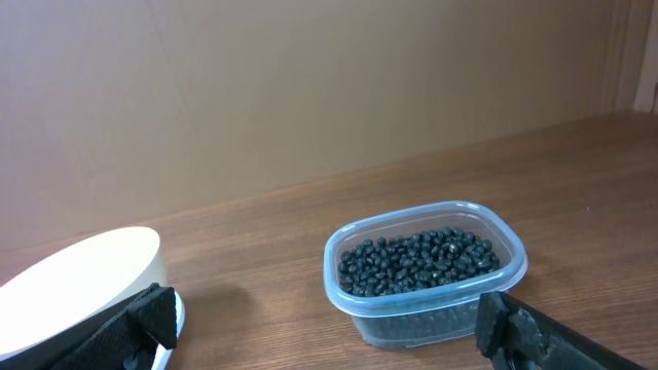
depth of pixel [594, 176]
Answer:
About 438 mm
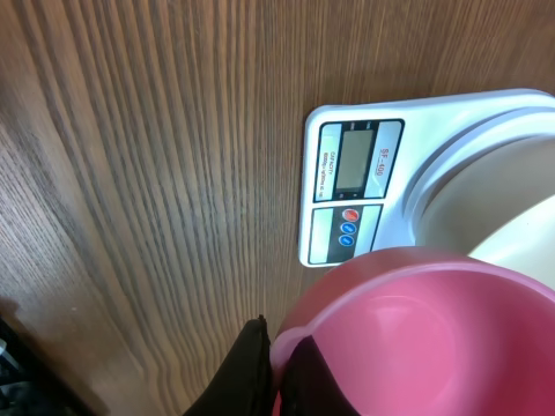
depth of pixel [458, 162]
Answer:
About 252 mm
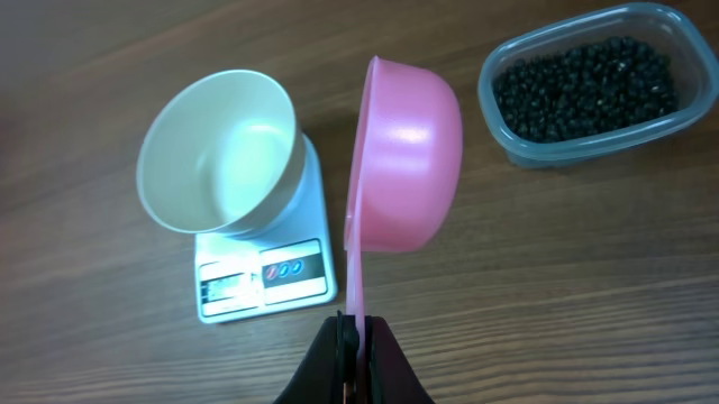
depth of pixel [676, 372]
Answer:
About 270 mm
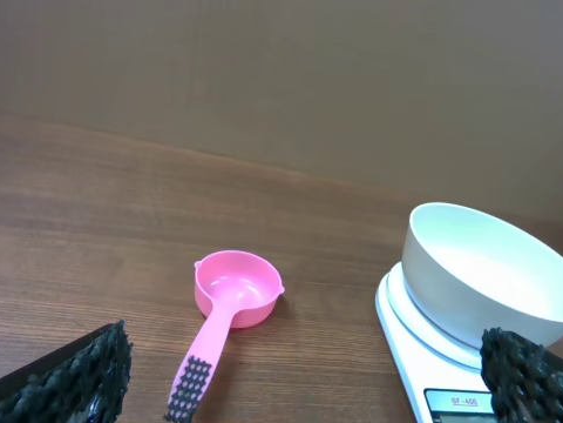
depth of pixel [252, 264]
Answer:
About 354 mm
